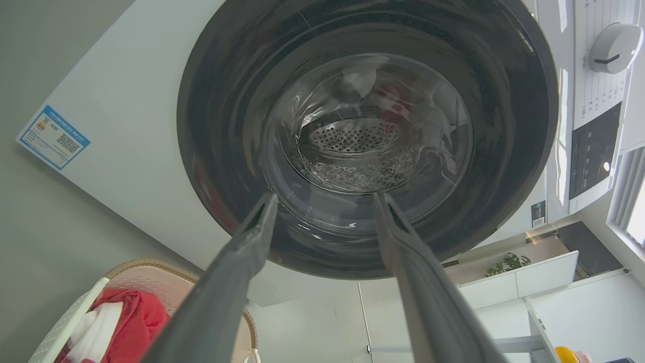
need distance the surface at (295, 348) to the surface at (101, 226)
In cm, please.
61.2
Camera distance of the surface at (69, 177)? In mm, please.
372
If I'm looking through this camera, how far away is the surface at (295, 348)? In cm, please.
74.5
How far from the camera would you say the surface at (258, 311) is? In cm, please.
62.1
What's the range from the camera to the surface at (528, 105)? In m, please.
0.258
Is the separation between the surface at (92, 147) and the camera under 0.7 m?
yes
